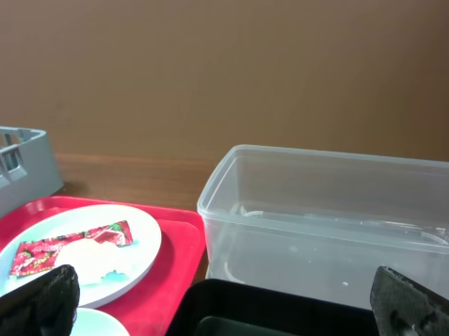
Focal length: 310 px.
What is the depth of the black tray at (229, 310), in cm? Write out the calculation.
Real size ≈ 15.4 cm
Edges: (178, 309), (360, 309)
Size in pixels = 360 − 178 = 182 px
Depth = focal length × real size / size in pixels = 310 × 15.4 / 182 = 26.2 cm
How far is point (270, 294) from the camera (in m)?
0.272
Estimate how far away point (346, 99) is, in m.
0.538
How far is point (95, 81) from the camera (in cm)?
60.6
